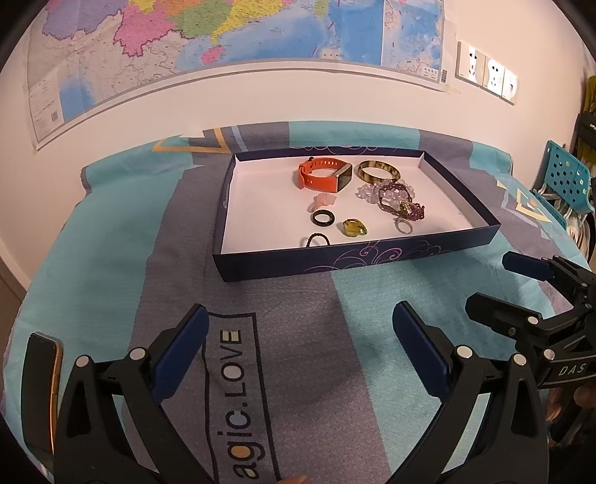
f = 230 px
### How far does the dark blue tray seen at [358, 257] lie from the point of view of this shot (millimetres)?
177 mm.

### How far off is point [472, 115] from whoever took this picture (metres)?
0.351 m.

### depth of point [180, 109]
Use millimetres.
299 mm.

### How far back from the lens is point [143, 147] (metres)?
0.314 m.

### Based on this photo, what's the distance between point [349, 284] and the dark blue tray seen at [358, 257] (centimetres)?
2.3 cm.

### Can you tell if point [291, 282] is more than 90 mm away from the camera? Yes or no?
Yes.

